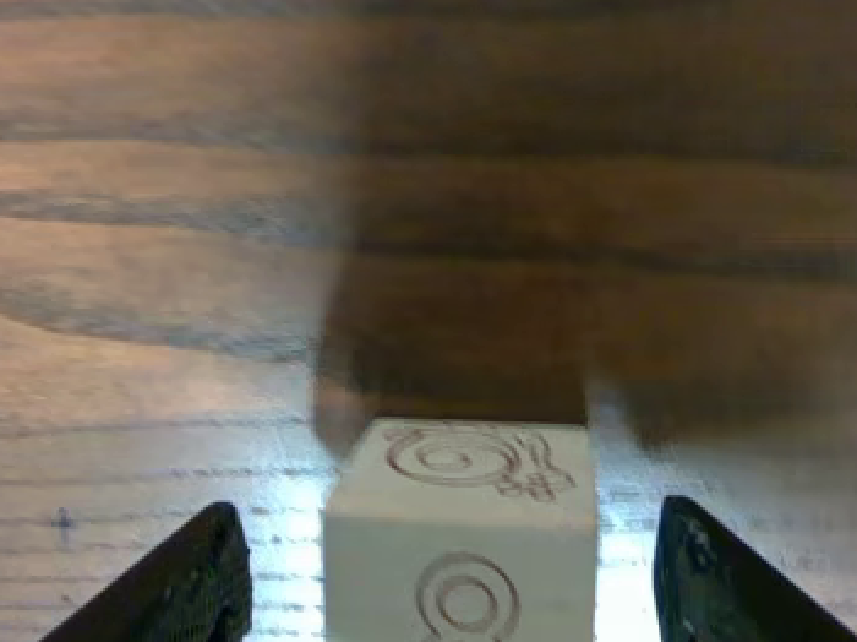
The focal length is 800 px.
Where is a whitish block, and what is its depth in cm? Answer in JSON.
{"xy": [461, 503], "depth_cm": 8.8}
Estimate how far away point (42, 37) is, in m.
0.113
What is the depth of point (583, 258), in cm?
10.7
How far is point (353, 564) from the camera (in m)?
0.087
